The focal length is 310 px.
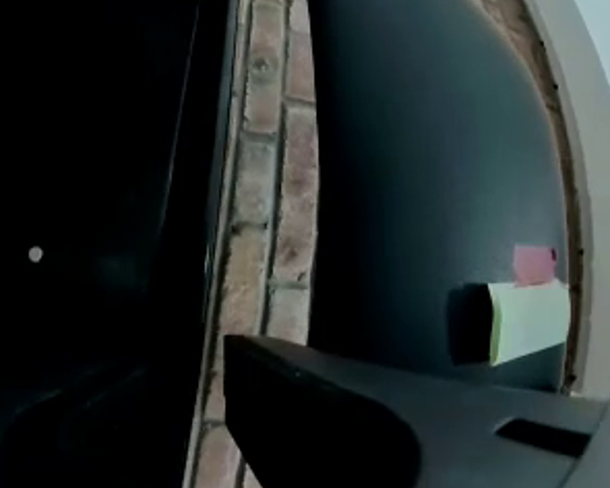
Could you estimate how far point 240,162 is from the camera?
369 millimetres

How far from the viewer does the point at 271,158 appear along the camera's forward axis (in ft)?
1.26

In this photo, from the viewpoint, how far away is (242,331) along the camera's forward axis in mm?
361

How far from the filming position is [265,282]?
1.225 ft

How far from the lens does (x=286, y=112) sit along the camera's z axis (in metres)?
0.39

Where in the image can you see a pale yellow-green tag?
(530,311)

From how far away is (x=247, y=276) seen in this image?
36.6cm

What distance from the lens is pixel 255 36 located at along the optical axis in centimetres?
38.6
